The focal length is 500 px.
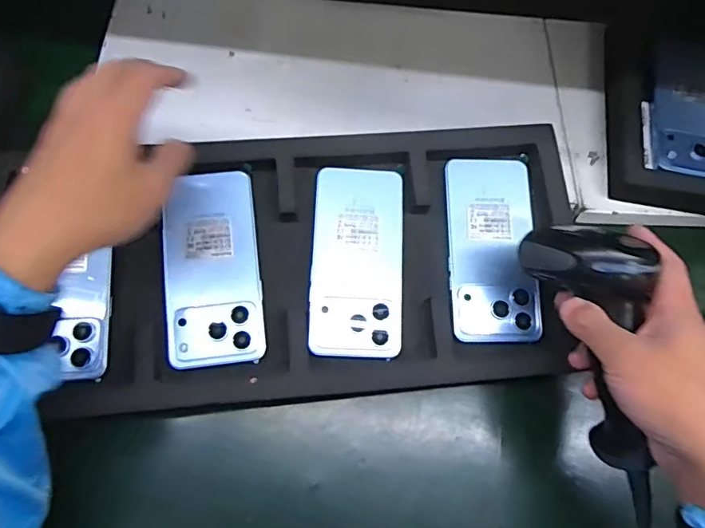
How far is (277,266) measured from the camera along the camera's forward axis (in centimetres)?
40.9

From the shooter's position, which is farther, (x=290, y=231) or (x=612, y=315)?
(x=290, y=231)

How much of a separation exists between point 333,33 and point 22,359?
0.422 metres

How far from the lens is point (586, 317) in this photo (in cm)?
32.9

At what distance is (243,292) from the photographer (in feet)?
1.316

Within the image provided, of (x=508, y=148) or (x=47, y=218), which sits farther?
(x=508, y=148)

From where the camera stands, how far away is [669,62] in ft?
1.666

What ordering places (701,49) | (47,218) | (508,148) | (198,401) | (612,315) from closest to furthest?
(47,218)
(612,315)
(198,401)
(508,148)
(701,49)

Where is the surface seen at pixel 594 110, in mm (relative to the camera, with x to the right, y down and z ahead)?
(248, -157, 508)

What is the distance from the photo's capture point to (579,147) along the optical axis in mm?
490

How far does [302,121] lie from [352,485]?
1.048 ft

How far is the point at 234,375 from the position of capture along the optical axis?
1.287 feet

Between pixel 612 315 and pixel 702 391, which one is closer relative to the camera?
pixel 702 391

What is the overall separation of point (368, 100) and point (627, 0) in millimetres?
299

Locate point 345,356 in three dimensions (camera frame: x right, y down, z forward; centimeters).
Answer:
(-0.6, 7.4, 39.7)

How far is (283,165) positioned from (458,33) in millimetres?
286

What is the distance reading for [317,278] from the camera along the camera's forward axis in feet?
1.342

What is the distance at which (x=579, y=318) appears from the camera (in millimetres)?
332

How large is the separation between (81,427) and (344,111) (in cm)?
35.1

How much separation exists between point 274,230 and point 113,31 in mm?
291

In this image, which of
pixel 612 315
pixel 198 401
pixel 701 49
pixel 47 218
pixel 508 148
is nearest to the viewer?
pixel 47 218

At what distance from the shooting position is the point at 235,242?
16.15 inches

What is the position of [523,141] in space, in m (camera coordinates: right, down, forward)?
(0.152, -0.109, 0.442)
